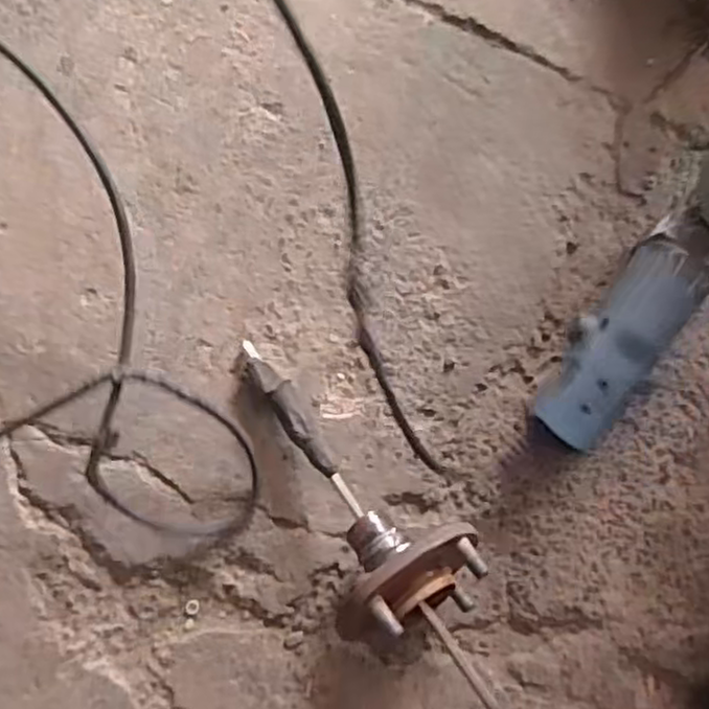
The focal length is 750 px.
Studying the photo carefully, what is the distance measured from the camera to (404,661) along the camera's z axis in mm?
563

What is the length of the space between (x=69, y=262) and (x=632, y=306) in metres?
0.418

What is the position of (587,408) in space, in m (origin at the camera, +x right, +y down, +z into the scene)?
(0.169, 0.041, 0.555)

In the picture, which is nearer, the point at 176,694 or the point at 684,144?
the point at 176,694

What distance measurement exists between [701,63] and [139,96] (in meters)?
0.464

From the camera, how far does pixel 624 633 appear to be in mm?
596

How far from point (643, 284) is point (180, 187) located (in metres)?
0.355

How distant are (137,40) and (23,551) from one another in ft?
1.283

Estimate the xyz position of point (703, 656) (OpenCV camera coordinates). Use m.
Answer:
(0.278, 0.243, 0.603)

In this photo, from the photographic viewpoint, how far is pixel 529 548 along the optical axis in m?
0.589

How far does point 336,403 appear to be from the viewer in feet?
1.903

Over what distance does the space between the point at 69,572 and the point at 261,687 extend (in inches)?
6.48

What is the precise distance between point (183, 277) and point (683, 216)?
0.375m

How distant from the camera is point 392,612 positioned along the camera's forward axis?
475 millimetres

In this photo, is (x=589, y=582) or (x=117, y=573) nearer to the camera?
(x=117, y=573)

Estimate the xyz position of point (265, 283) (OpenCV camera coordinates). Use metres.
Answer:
(-0.070, -0.053, 0.578)

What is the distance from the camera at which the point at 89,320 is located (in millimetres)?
550

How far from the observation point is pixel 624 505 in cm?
60.8

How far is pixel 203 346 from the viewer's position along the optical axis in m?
0.563

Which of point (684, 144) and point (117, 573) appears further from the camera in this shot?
point (684, 144)

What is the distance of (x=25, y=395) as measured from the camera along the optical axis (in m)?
0.537
